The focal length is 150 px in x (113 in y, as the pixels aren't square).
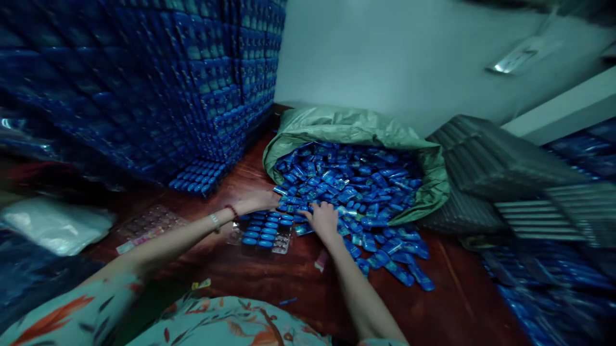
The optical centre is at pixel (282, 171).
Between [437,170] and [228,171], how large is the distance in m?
0.679

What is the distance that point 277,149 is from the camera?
50.2 cm

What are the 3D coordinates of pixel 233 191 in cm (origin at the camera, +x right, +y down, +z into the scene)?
(-17.5, 9.5, 54.6)

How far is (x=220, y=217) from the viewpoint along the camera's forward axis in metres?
0.310

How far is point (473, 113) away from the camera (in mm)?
717

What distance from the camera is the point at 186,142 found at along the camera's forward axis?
0.518 metres

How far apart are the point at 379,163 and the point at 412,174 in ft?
0.408

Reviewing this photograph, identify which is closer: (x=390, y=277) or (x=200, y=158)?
(x=390, y=277)

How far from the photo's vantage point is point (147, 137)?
36.7cm

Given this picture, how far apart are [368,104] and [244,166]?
0.683m

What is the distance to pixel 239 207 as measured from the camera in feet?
1.091

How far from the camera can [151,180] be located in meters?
0.445

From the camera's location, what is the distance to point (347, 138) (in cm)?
45.4

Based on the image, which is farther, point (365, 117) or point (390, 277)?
point (365, 117)

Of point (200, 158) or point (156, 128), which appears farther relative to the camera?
point (200, 158)

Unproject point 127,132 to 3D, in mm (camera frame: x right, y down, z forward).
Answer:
(-329, -112, 322)

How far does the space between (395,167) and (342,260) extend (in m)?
0.422

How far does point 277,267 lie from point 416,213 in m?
0.449

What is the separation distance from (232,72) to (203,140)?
26.4cm

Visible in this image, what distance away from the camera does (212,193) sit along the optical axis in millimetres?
511

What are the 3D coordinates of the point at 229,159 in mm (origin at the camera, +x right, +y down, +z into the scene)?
(-193, -59, 559)
